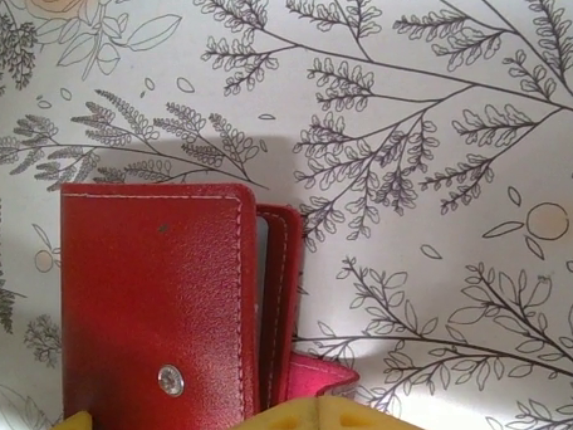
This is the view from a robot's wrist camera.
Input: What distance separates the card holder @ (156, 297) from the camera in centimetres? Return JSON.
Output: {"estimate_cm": 13.1}
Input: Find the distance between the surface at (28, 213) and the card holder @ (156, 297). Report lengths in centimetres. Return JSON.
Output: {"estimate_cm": 7.7}
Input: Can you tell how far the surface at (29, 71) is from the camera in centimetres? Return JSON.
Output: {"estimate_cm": 17.6}
